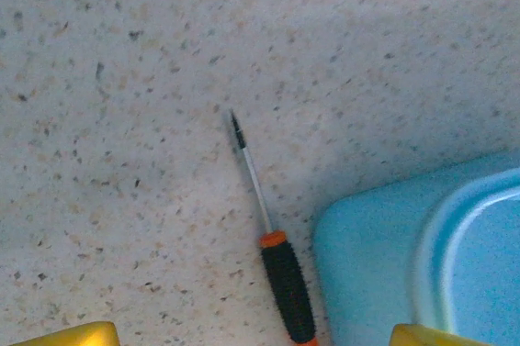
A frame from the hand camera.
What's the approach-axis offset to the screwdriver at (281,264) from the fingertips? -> 5.0cm
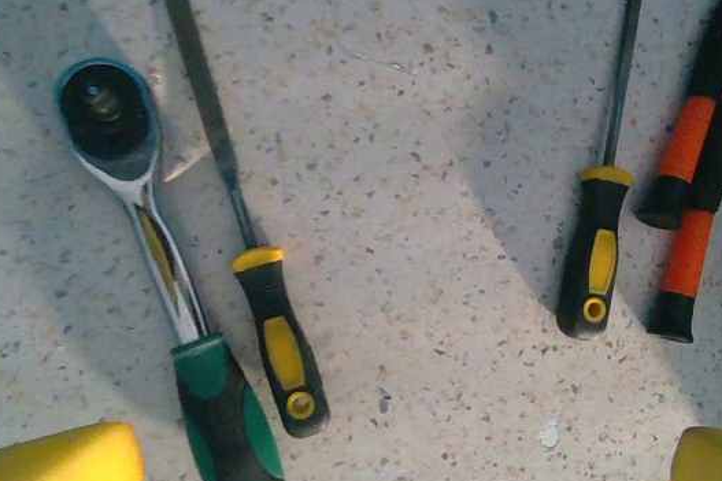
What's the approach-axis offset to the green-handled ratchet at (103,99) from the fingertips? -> 8.6cm
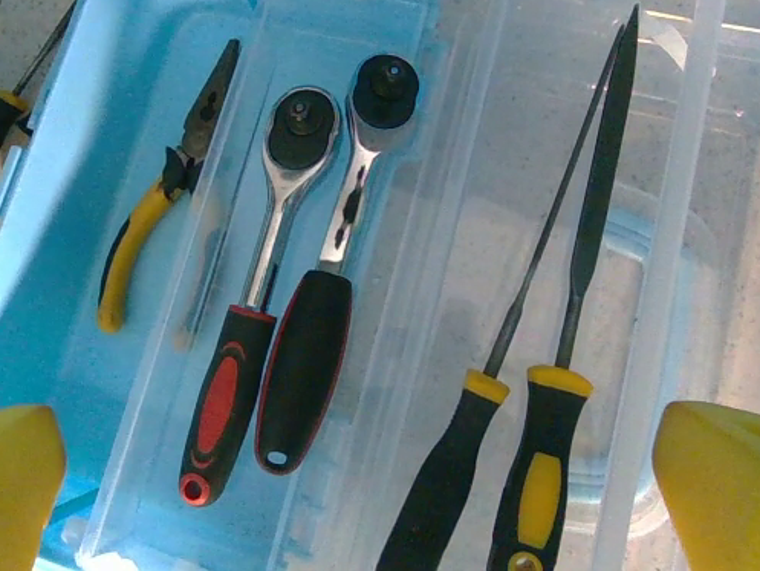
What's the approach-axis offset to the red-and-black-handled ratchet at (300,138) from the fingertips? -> 13.7cm
